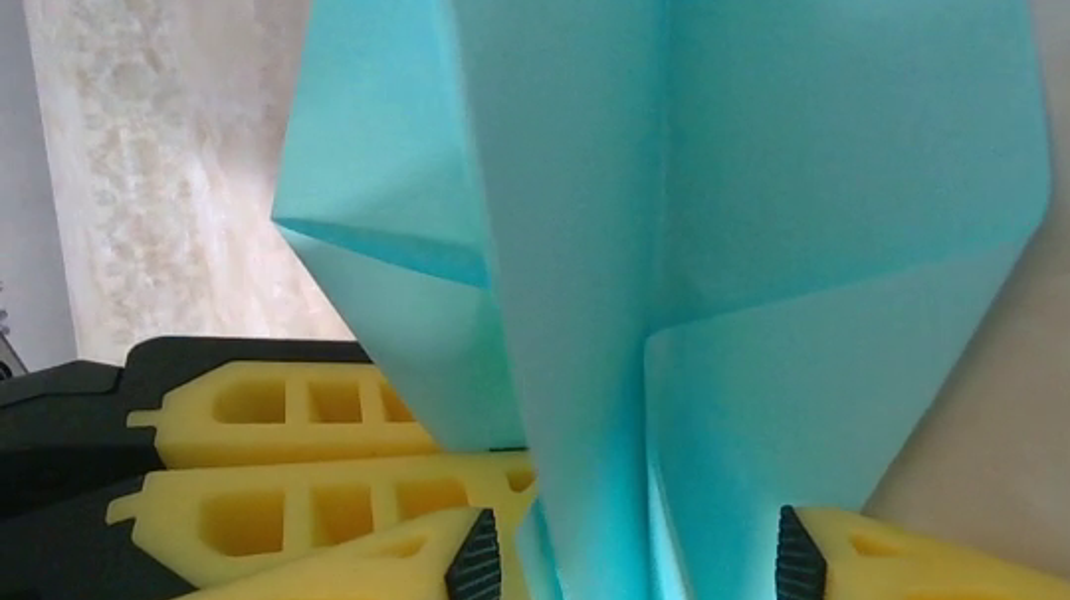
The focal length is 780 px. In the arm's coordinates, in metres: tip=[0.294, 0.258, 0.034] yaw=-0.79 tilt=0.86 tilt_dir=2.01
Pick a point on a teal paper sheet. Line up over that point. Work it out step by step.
Teal paper sheet: pixel (662, 183)
Where the gripper would land: (713, 505)
Offset right in the picture ≈ -0.009 m
Offset up in the picture ≈ 0.041 m
Picture right, in the arm's axes = (cos(yaw), sin(yaw)) = (cos(-0.79), sin(-0.79)) = (0.704, -0.710)
Picture up, in the arm's axes = (-sin(yaw), cos(yaw)) = (0.710, 0.704)
Move = offset right × picture right + offset up × picture up = -0.009 × (0.704, -0.710) + 0.041 × (0.710, 0.704) = (0.023, 0.035) m
New position = tip + move = (0.294, 0.258) + (0.023, 0.035) = (0.317, 0.293) m
Length of the move = √(0.023² + 0.035²) = 0.042 m
Lined up already (within 0.02 m)? 0.042 ≥ 0.02, so no
